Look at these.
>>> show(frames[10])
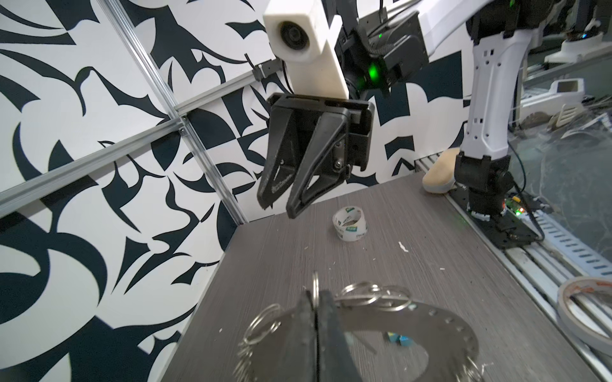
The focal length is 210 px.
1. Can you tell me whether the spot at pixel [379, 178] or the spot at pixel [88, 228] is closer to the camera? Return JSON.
{"result": "spot at pixel [88, 228]"}
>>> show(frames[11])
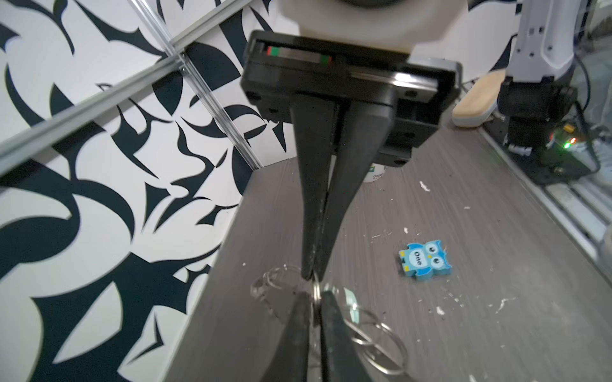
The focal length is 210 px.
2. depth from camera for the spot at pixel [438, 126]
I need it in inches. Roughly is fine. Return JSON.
{"result_in": 4}
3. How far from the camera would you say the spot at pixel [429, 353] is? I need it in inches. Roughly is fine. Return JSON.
{"result_in": 11}
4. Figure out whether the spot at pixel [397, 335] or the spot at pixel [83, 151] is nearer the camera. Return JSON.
{"result": "spot at pixel [397, 335]"}
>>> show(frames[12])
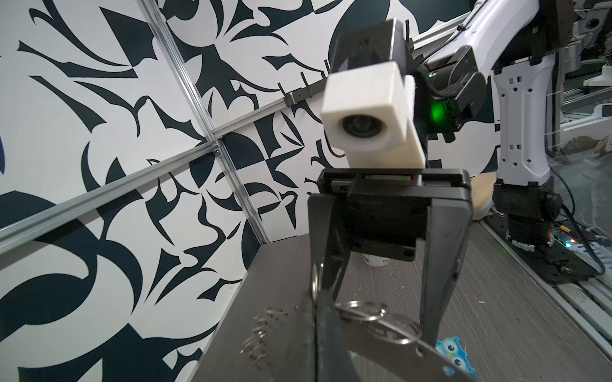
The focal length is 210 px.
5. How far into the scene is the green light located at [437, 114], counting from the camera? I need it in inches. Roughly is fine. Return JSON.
{"result_in": 8}
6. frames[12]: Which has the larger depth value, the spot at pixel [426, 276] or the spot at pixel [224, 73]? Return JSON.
{"result": "spot at pixel [224, 73]"}
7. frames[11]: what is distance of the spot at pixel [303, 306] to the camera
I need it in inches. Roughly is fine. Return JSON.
{"result_in": 3}
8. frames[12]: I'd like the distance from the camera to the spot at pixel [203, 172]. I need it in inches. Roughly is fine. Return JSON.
{"result_in": 28}
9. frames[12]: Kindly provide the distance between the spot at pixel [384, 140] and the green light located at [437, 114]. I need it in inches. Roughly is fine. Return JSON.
{"result_in": 6}
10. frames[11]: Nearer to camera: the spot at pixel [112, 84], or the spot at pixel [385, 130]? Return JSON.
{"result": "spot at pixel [385, 130]"}
